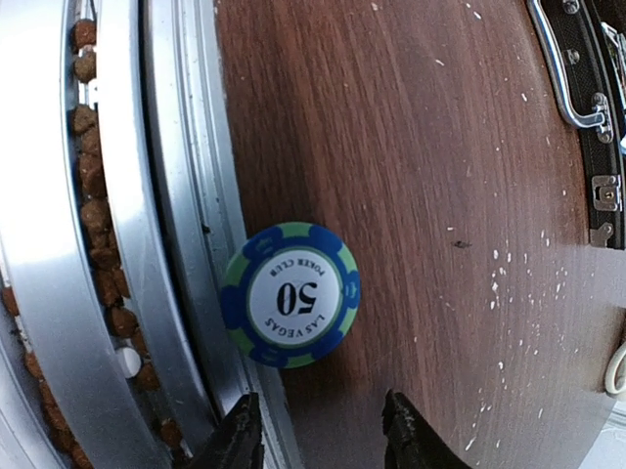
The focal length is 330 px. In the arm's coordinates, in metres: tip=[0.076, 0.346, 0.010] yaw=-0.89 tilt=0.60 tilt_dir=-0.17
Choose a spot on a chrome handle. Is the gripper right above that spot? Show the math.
Chrome handle: pixel (558, 63)
Spot straight below the gripper: (319, 406)
Offset right in the picture: about 0.168 m
Offset up in the picture: about 0.158 m
Picture right, in the arm's axes = (cos(yaw), sin(yaw)) = (cos(-0.89), sin(-0.89)) = (0.629, -0.777)
Picture up, in the arm's axes = (-sin(yaw), cos(yaw)) = (0.777, 0.629)
Move = offset right * picture right + offset up * picture up = 0.168 * (0.629, -0.777) + 0.158 * (0.777, 0.629) = (0.228, -0.031) m
New position = tip + move = (0.076, 0.346) + (0.228, -0.031) = (0.304, 0.315) m
Distance to move = sqrt(0.228^2 + (-0.031)^2) = 0.230 m
Lined up (within 0.02 m)? 0.230 >= 0.02, so no
